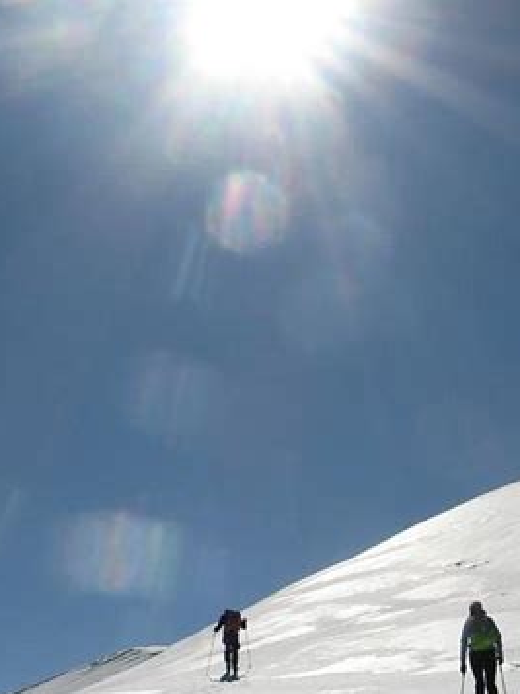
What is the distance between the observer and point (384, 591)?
29.9 metres

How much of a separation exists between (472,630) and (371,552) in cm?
3000

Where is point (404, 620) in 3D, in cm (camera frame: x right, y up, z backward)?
(374, -714, -2407)

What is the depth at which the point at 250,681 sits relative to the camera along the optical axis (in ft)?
63.9

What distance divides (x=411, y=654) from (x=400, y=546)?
23.0m

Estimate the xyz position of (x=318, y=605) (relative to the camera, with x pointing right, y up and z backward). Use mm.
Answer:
(1977, -8781, -31366)

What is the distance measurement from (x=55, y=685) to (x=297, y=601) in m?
45.8

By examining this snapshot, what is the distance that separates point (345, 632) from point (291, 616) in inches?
284

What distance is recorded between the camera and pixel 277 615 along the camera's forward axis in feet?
109

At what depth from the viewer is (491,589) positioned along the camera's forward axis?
2652cm

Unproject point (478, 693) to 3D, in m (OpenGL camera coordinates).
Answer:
(2.87, -4.58, -12.25)

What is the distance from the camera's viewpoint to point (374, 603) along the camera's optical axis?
28.0 metres

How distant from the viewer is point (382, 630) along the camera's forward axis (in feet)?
76.1

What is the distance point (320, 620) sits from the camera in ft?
91.8

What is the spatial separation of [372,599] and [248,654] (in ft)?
16.2

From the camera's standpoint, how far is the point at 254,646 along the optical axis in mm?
27567

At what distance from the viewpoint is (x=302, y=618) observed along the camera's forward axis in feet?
97.8

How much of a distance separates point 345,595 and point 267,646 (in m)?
5.42
